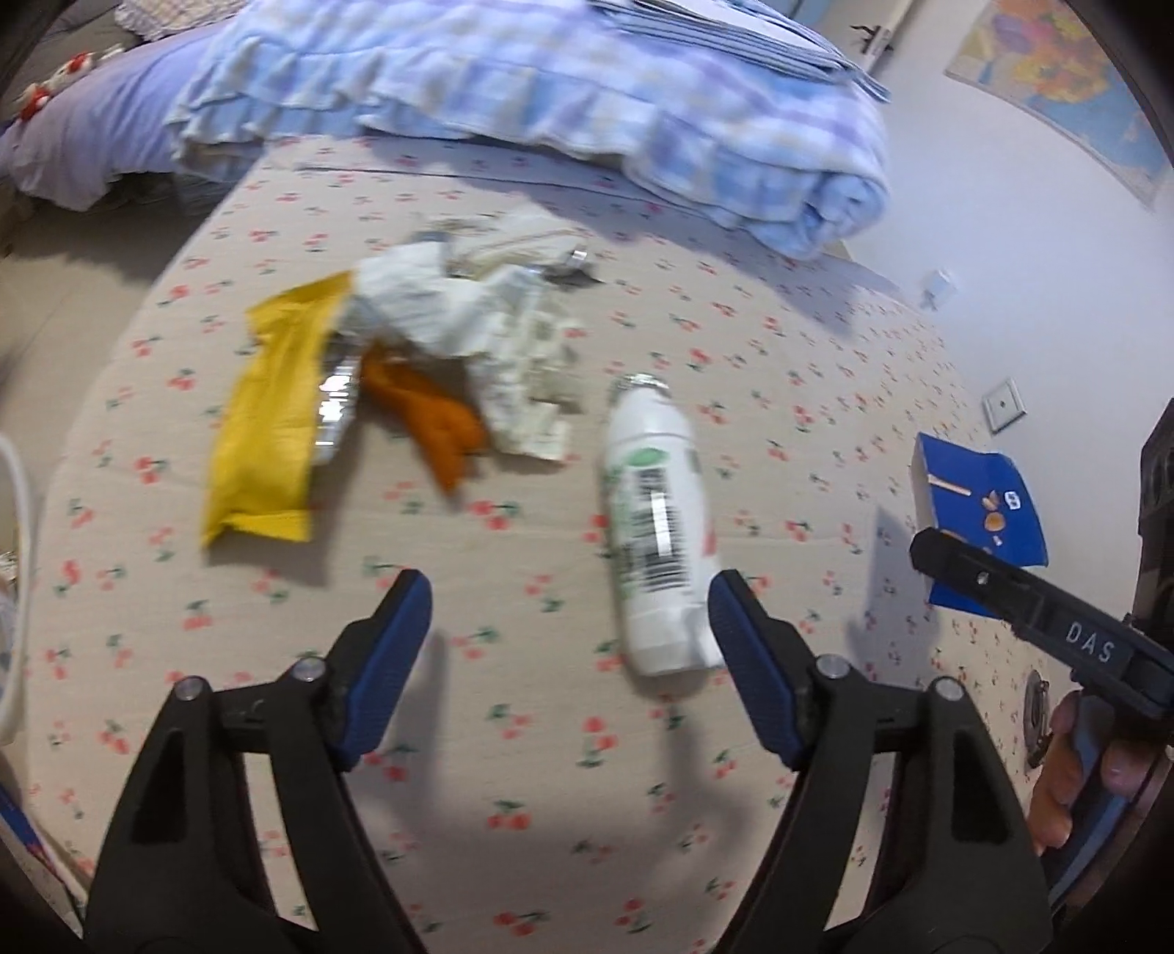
Input: gripper aperture needed for the white drink bottle?
Output: 3.8 cm.
Input: Which of the cherry-print bed cover or the orange wrapper near (434,426) is the shorter distance from the camera?
Output: The cherry-print bed cover.
Input: Can you estimate how far the yellow wrapper near (272,419) is from the orange wrapper near (434,426)?
Output: 5.9 cm.
